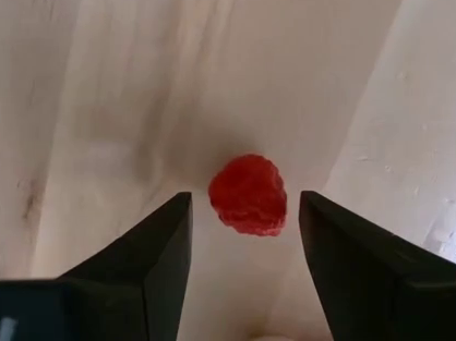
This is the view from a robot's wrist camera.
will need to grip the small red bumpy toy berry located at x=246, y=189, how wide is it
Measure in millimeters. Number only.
24
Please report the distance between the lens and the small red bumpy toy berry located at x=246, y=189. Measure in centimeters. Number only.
10.9
